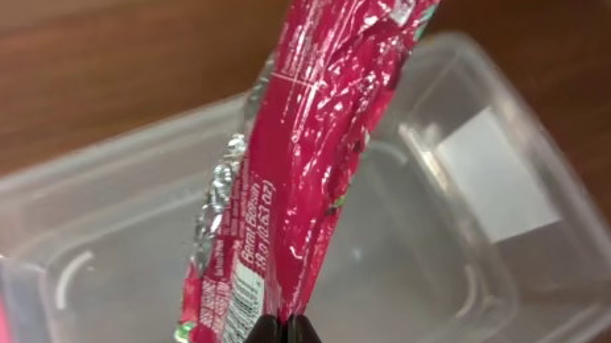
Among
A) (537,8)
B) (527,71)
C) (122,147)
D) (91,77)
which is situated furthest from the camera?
(537,8)

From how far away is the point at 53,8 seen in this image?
0.333 m

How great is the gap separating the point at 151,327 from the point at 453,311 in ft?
0.681

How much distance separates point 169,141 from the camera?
0.214 metres

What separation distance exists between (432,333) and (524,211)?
104 millimetres

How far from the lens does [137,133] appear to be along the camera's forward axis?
0.676ft

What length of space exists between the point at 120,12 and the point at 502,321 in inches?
15.03

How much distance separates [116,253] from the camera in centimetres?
27.5

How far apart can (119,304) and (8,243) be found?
7.5 centimetres

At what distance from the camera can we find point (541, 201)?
0.252 meters

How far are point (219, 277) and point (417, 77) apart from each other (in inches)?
8.37

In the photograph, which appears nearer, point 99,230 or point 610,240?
point 610,240

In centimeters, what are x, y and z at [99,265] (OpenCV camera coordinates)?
(-13.4, 6.1, 27.0)

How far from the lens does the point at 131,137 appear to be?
8.04 inches

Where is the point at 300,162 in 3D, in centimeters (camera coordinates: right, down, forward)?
(-0.1, -0.2, 9.0)

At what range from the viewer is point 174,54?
0.347 metres

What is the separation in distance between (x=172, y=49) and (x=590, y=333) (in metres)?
0.335

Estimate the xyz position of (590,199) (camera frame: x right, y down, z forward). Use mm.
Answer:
(243, 24, 376)

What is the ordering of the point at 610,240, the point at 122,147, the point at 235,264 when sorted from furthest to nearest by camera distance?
1. the point at 610,240
2. the point at 122,147
3. the point at 235,264

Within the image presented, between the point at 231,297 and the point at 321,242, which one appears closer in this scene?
the point at 321,242

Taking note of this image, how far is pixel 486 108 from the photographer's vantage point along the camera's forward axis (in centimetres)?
27.2

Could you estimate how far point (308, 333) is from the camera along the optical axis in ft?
0.265

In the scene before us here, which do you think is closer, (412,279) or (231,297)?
(231,297)
